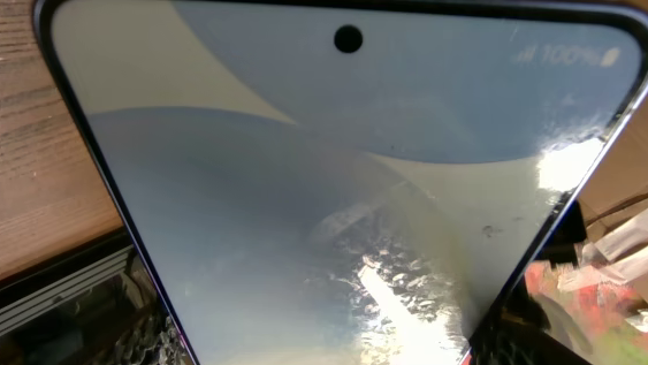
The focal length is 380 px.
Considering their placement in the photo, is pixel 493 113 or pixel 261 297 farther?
pixel 261 297

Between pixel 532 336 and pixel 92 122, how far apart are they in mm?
85

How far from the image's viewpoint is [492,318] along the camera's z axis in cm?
8.4

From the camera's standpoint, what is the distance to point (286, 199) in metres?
0.064

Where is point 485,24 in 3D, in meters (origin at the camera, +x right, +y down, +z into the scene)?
(0.020, -0.020, 0.046)

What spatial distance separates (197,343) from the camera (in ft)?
0.303

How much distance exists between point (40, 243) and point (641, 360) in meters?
1.209

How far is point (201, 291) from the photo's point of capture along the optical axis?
0.080m

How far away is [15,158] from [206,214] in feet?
0.579

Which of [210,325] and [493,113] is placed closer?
[493,113]

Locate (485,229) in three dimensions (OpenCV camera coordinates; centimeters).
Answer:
(2.9, 0.9, 6.7)

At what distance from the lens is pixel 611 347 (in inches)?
35.88

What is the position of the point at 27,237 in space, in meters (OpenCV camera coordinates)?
(-0.195, 0.036, 0.248)

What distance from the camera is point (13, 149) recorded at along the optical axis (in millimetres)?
179

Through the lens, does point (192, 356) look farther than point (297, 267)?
Yes

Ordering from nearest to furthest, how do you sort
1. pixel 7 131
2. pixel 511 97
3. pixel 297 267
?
pixel 511 97 → pixel 297 267 → pixel 7 131

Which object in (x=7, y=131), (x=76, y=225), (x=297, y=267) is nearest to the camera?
(x=297, y=267)

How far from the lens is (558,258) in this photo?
0.333m

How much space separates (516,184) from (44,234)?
302 millimetres

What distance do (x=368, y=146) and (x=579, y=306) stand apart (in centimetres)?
113.6

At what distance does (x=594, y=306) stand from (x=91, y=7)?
45.62 inches

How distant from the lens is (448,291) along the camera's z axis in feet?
0.256

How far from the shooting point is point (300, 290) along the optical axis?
0.080 meters
